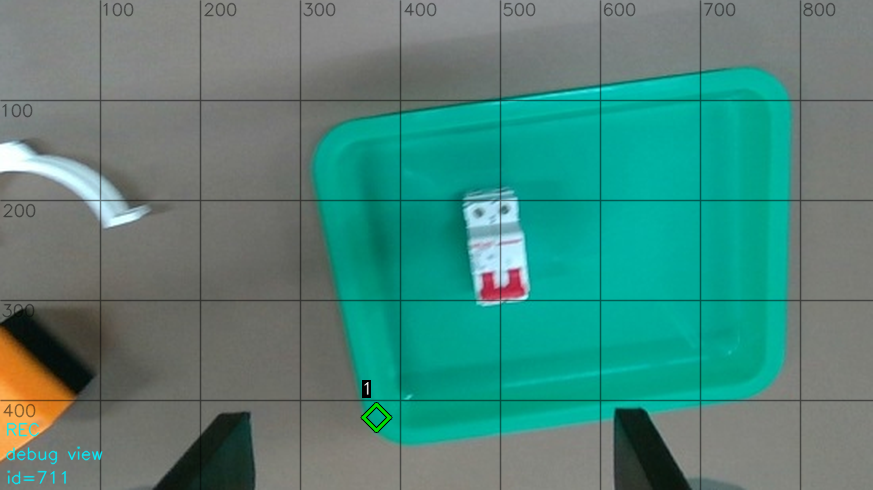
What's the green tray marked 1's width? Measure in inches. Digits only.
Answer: 13.1
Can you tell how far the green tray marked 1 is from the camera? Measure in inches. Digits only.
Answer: 18.9
